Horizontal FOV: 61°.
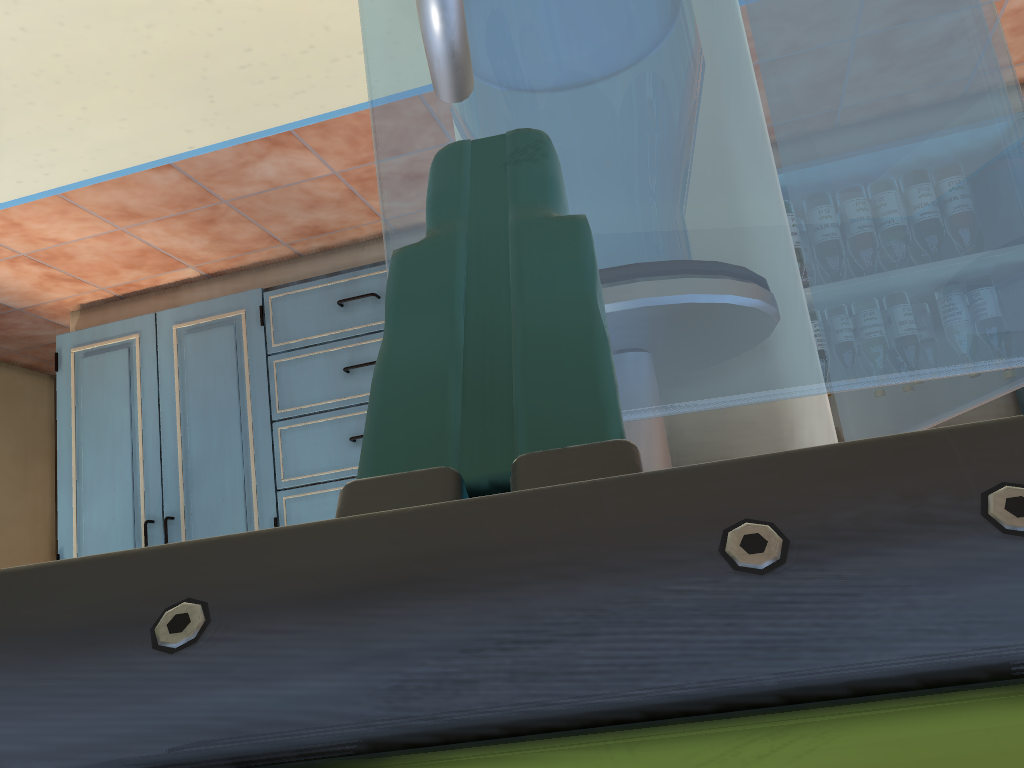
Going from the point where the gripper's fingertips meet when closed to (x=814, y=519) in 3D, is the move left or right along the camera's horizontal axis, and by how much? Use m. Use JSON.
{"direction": "right", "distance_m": 0.022}

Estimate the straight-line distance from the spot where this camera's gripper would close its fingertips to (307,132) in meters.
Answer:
1.896

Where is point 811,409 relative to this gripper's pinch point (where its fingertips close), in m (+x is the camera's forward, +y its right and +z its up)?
(0.138, 0.100, -0.039)

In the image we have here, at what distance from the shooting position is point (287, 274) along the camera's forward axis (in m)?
2.547

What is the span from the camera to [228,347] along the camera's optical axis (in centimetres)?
247.3

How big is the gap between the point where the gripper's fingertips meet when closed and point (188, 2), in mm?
331

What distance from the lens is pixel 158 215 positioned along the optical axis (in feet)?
7.199

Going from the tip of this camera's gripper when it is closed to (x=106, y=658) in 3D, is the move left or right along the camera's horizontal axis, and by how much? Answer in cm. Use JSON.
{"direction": "left", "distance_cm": 3.0}

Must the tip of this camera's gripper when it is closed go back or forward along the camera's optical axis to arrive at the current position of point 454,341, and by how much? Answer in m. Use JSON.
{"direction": "back", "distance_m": 0.049}

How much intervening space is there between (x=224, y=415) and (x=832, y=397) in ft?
5.720

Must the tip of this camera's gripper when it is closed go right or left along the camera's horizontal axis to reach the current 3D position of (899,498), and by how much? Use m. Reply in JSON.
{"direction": "right", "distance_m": 0.028}

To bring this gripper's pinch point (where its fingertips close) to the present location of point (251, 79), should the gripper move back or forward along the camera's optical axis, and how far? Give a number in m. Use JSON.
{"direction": "forward", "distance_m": 0.318}

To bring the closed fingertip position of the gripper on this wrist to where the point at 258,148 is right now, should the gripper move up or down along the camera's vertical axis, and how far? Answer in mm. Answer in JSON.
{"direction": "up", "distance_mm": 496}

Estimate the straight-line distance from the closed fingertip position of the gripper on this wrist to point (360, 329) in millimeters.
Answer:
2273

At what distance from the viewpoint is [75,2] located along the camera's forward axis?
39.7 cm

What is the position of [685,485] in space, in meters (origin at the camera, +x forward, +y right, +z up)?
(0.067, 0.013, -0.008)

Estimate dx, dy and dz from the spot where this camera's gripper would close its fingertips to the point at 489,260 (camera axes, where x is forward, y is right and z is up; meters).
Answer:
(-0.037, -0.002, -0.014)

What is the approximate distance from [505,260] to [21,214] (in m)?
2.340

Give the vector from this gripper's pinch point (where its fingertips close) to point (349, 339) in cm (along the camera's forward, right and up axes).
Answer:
(223.5, -44.3, 9.1)
